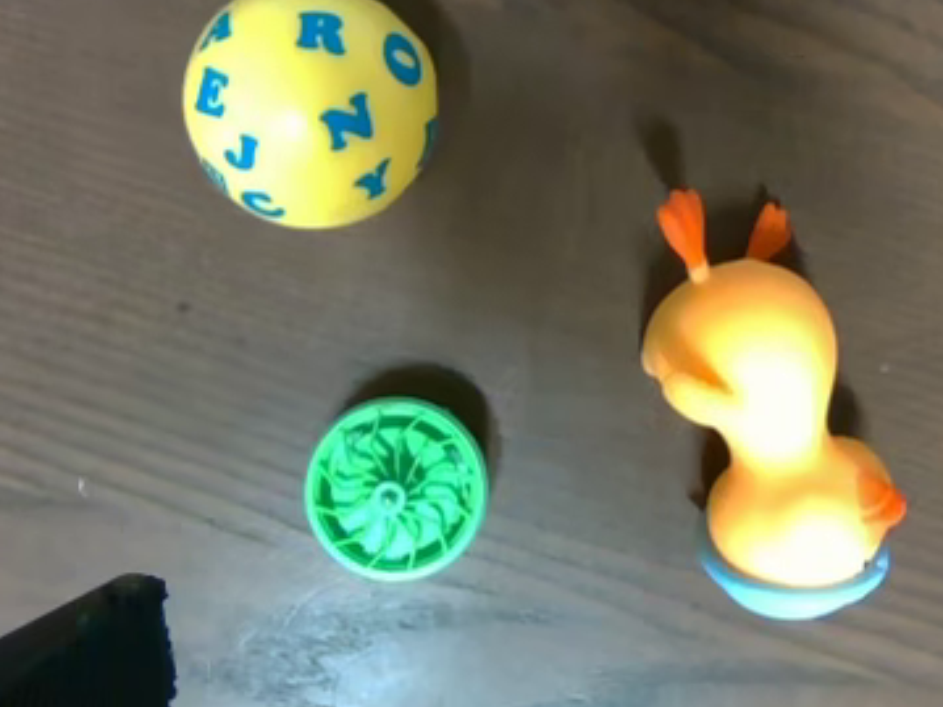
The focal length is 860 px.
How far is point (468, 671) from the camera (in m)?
0.27
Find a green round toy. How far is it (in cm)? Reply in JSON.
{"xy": [395, 484], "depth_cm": 23.9}
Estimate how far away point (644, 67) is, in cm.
27.4
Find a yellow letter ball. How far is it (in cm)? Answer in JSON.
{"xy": [311, 101], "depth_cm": 20.3}
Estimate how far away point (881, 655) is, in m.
0.28
